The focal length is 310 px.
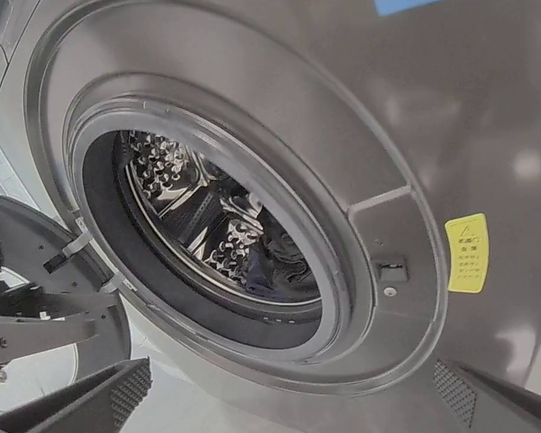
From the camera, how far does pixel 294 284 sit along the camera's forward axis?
17.17 inches

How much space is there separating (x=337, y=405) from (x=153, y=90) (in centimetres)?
39.9

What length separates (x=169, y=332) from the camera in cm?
46.8

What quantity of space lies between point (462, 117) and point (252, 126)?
4.11 inches

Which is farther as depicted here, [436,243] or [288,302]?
[288,302]

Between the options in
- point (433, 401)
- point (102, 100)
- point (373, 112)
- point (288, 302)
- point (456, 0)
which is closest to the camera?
point (456, 0)

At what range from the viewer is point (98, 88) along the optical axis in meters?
0.200

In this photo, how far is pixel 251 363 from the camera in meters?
0.393

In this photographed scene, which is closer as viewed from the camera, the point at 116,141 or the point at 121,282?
the point at 116,141

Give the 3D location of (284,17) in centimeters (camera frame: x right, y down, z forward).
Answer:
(0.5, -8.2, 11.2)

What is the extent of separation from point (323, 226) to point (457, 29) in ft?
0.411

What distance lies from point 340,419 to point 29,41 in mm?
562

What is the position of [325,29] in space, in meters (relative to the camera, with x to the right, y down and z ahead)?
(0.022, -0.074, 0.109)

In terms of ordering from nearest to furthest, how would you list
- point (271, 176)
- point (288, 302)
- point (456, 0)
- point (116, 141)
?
1. point (456, 0)
2. point (271, 176)
3. point (116, 141)
4. point (288, 302)

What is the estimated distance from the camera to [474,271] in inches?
5.65

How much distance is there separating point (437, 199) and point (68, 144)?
1.060 feet

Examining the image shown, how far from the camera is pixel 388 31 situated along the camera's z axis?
0.098 m

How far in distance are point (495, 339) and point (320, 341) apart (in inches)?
6.00

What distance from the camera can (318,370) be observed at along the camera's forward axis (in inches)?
12.44

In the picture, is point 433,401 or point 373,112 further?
point 433,401

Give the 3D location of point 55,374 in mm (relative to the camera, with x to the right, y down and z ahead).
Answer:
(-340, 250, 395)

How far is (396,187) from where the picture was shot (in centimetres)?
14.2

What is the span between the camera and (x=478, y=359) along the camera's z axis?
184 mm
